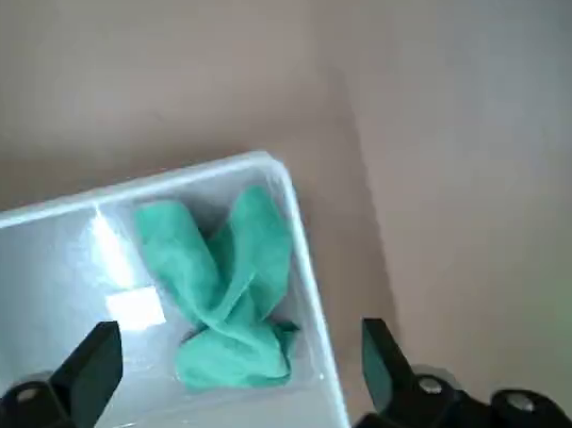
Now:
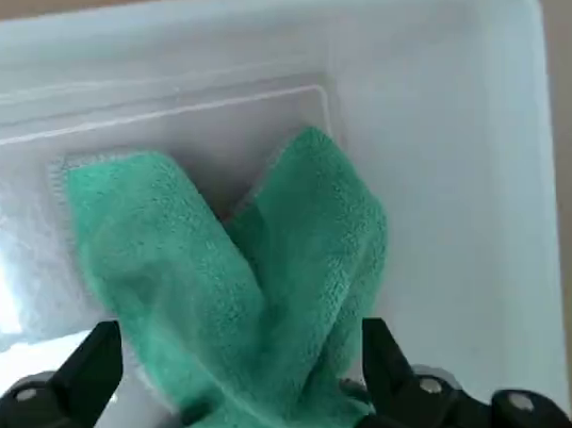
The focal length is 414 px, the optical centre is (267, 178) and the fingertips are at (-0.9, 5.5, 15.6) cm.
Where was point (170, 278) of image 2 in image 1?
[177, 265]
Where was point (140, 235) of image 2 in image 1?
[166, 242]
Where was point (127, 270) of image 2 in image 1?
[161, 260]
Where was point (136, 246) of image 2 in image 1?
[164, 248]
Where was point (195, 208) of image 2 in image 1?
[191, 233]
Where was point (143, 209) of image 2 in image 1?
[167, 229]
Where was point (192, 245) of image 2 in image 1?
[189, 251]
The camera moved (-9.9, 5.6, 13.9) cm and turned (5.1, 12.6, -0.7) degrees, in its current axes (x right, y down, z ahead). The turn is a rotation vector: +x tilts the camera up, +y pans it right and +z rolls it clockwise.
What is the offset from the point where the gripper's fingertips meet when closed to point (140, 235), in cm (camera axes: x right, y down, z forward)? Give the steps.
In image 1: (166, 242)
Lens distortion: small
With the camera's turn undone = (166, 242) rotated by (-5.1, -12.6, 0.7) degrees = (58, 286)
Shift in x = 58 - 140 = -82 px
Pixels from centre = 58 - 267 = -209 px
Depth = (focal length × move right - pixels from centre × move ahead) / shift = (414 × (-9.9) - (-209) × 13.9) / (-82) = (-4098.6 - (-2905.1)) / (-82) = -1193.5 / (-82) = 14.6 cm
Right of the camera = (x - centre x) × depth / focal length = (140 - 267) × 14.6 / 414 = -4.5 cm
Down from the camera = (y - centre y) × depth / focal length = (235 - 178) × 14.6 / 414 = 2.0 cm
From the fingertips = (right, down, depth) - fingertips = (-4.5, 2.0, 14.6) - (-0.9, 5.5, 15.6) = (-3.6, -3.5, -1.0) cm
Would the fingertips close on that exact spot? no
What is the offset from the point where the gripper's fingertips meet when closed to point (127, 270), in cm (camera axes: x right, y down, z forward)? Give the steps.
In image 1: (161, 260)
Lens distortion: small
With the camera's turn undone = (161, 260) rotated by (-5.1, -12.6, 0.7) degrees = (51, 306)
Shift in x = 51 - 127 = -76 px
Pixels from centre = 51 - 267 = -216 px
Depth = (focal length × move right - pixels from centre × move ahead) / shift = (414 × (-9.9) - (-216) × 13.9) / (-76) = (-4098.6 - (-3002.4)) / (-76) = -1096.2 / (-76) = 14.4 cm
Right of the camera = (x - centre x) × depth / focal length = (127 - 267) × 14.4 / 414 = -4.9 cm
Down from the camera = (y - centre y) × depth / focal length = (270 - 178) × 14.4 / 414 = 3.2 cm
From the fingertips = (right, down, depth) - fingertips = (-4.9, 3.2, 14.4) - (-0.9, 5.5, 15.6) = (-4.0, -2.3, -1.2) cm
Would the fingertips close on that exact spot? no
